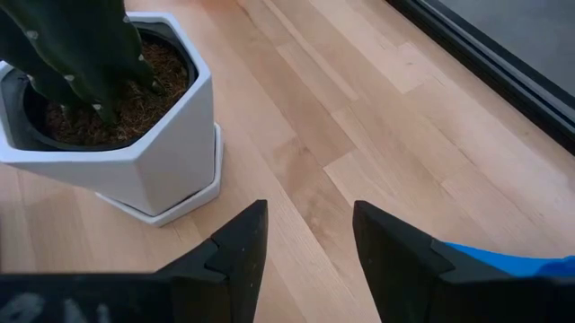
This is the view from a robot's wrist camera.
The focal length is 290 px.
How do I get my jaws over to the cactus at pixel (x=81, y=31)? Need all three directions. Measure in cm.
Left: 11.2 centimetres, up: 6.5 centimetres and forward: 5.9 centimetres

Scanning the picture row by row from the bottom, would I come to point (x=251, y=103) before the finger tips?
No

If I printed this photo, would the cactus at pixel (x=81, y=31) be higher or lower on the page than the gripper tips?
Higher

